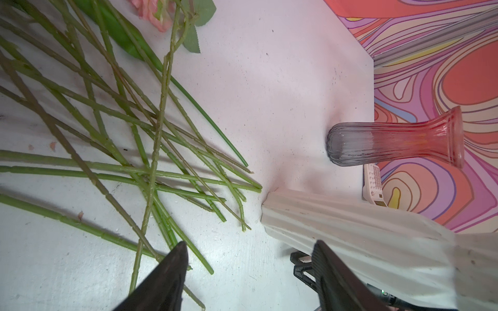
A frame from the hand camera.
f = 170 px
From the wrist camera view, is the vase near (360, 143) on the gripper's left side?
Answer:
No.
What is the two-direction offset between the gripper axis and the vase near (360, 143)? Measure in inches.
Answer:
You'd move 9.4 inches to the right and 2.5 inches down.
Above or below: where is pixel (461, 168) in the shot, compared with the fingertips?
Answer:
In the shot, pixel (461, 168) is above the fingertips.
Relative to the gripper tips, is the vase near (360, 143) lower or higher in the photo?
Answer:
In the photo, the vase near (360, 143) appears higher than the gripper tips.
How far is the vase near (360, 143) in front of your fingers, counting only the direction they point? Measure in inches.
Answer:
Roughly 10.9 inches ahead of the tips.
